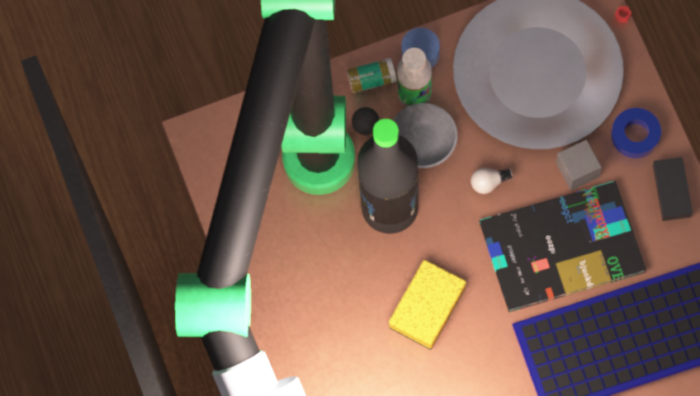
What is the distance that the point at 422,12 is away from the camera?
12.902ft

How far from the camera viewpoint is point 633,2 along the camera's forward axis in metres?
3.926

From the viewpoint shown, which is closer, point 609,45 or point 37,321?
point 609,45

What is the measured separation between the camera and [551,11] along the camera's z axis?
3.225 meters

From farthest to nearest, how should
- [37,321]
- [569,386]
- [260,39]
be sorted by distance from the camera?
[37,321], [569,386], [260,39]

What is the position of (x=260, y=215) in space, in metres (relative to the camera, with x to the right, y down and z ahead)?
(-0.102, 0.020, 2.710)

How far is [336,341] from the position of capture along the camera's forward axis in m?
3.106

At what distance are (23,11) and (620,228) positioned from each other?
4.164 ft

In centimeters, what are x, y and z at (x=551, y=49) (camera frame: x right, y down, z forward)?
(27.2, -20.1, 321.6)

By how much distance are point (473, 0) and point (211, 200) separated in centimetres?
91.9

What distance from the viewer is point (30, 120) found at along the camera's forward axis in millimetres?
3897

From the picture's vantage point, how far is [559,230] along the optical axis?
3.129 m

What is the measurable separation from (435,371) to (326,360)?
5.59 inches

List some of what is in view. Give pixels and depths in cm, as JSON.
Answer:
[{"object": "ball", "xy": [365, 120], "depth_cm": 315.9}]

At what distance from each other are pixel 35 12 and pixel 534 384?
4.232 ft

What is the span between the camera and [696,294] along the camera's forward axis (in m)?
3.091

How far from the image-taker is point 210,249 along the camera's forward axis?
2705 mm

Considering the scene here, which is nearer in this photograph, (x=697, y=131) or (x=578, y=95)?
(x=578, y=95)
